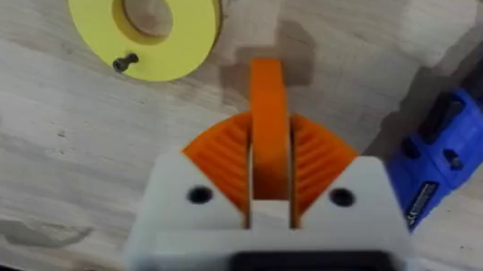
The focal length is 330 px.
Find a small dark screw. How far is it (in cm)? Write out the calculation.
Position in the image: (122, 63)
Edges: (114, 69), (136, 54)
Apparent span = sqrt((136 - 114)^2 + (69 - 54)^2) = 27 px
Physical span ≈ 1.6 cm
Depth = focal length * physical span / apparent span = 330 * 1.6 / 27 = 19.6 cm
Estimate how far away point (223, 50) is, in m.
0.22
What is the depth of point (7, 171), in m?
0.30
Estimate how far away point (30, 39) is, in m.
0.23
